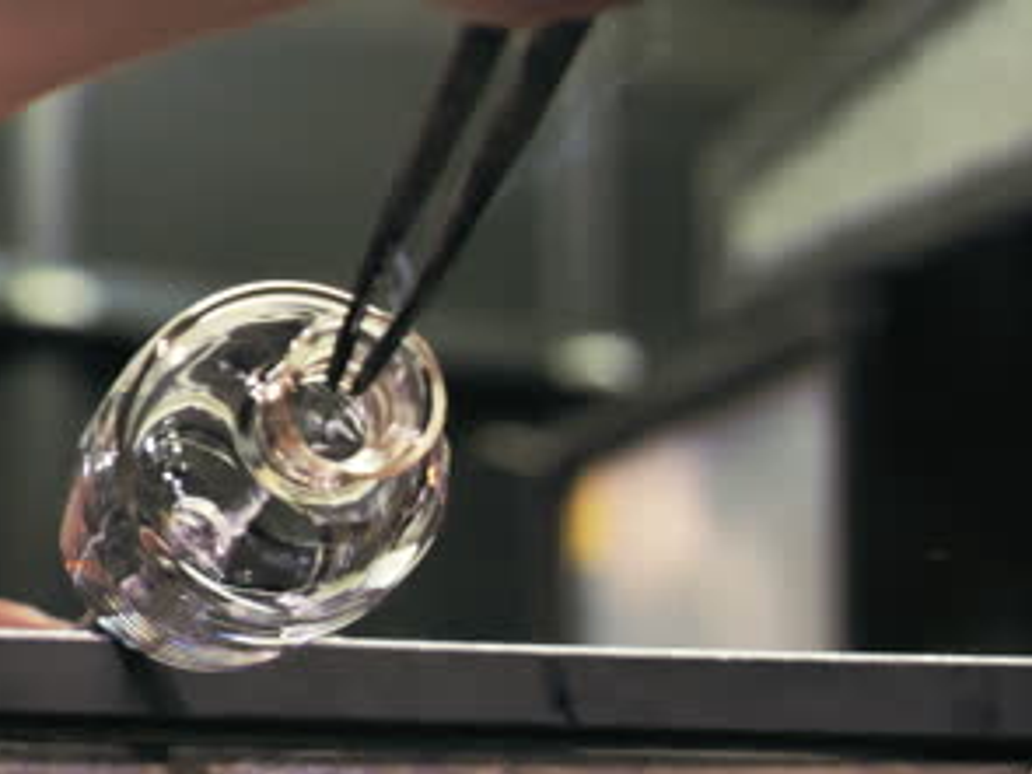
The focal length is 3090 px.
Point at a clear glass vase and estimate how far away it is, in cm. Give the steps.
Position in the image: (253, 481)
Endpoints: (96, 621), (418, 337)
Apparent size = √((418 - 96)² + (621 - 337)²) = 429 px
True size ≈ 12.0 cm
Distance = focal length · true size / apparent size = 3090 · 12.0 / 429 = 86.4 cm
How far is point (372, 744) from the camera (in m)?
0.884
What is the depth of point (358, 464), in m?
0.849
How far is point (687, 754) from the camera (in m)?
0.896
